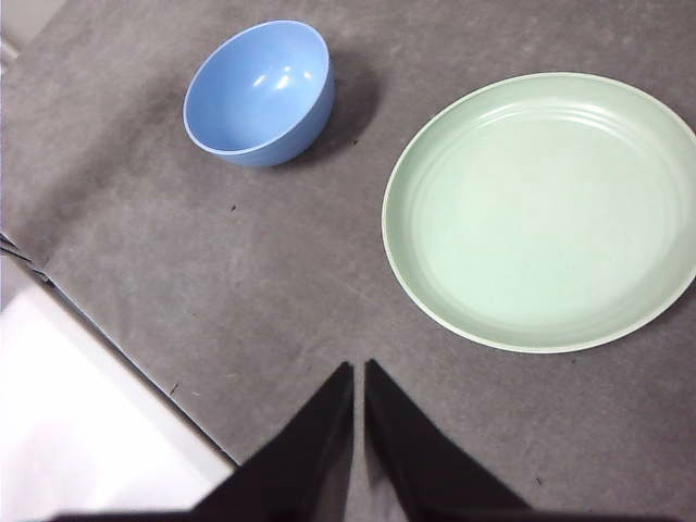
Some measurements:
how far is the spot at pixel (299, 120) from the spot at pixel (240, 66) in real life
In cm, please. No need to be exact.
They're about 13 cm apart.

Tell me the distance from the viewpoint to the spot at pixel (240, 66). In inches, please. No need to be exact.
Somewhere near 18 in.

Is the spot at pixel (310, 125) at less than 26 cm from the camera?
No.

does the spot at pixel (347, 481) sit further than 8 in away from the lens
No.

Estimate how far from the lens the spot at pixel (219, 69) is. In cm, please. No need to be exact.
46 cm.

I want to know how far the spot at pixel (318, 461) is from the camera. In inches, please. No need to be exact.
Somewhere near 3 in.

